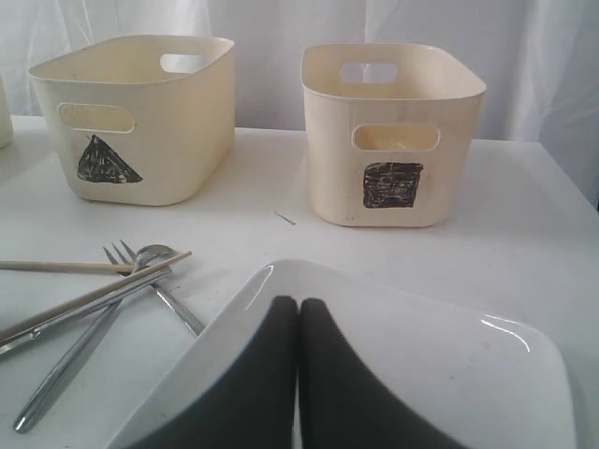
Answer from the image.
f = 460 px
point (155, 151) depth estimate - 498 mm
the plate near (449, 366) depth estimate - 336 mm
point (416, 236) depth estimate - 488 mm
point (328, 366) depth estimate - 82 mm
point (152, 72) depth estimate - 714 mm
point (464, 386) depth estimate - 321 mm
